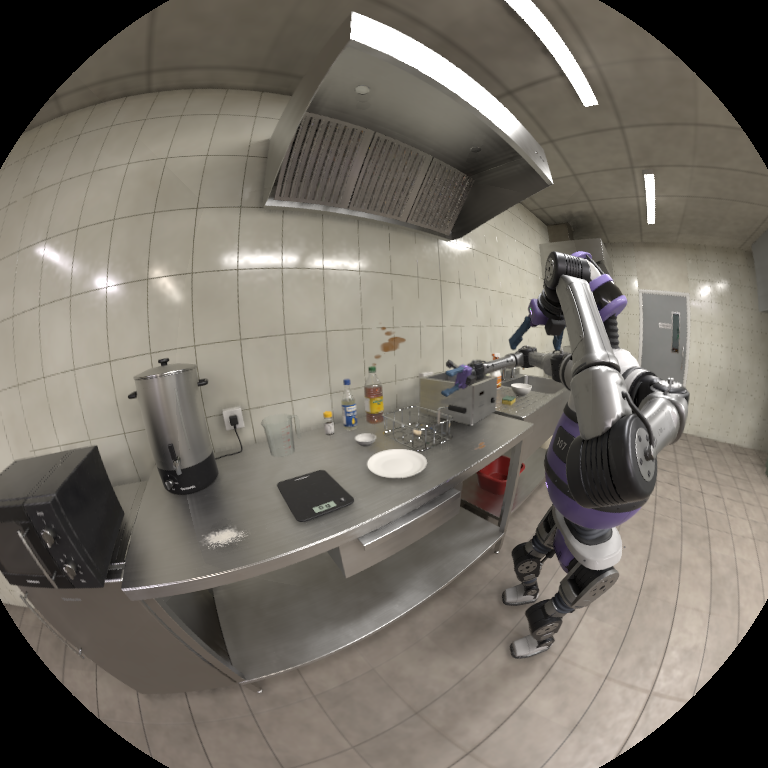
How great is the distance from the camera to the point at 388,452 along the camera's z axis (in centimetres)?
94.4

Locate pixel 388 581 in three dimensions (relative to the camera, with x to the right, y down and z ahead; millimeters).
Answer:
(22, 961, 1043)

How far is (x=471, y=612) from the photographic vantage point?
94.6cm

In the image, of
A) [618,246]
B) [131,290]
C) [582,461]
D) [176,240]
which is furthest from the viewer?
[618,246]

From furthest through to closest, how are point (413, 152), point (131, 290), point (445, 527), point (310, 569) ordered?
point (445, 527)
point (310, 569)
point (413, 152)
point (131, 290)

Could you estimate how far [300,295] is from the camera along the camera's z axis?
1104mm

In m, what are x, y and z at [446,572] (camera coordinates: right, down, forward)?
(0.312, 0.942, 1.068)

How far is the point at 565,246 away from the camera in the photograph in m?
2.25

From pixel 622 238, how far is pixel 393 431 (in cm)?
436.5

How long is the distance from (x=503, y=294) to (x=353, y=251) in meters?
1.48

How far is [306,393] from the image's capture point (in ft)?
3.92

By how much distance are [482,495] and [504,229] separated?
90.68 inches

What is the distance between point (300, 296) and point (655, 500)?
3.07 m

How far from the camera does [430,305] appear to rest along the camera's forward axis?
1.57m

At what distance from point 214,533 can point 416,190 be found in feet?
5.54

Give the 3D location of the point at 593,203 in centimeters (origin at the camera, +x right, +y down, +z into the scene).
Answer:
(227.0, -195.5, 174.8)

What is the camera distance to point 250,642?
622 millimetres

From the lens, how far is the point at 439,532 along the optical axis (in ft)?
4.51

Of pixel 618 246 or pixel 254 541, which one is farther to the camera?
pixel 618 246

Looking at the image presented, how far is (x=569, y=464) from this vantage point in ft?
0.77

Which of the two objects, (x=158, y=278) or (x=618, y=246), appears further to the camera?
(x=618, y=246)

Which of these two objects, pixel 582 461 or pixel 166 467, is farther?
pixel 166 467

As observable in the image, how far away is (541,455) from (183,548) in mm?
2595
